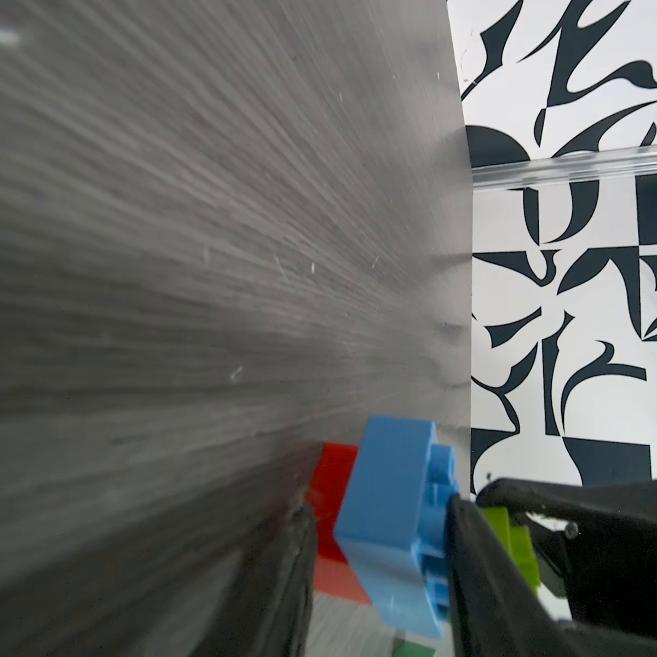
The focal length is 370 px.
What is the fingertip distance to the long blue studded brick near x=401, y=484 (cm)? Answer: About 1.9 centimetres.
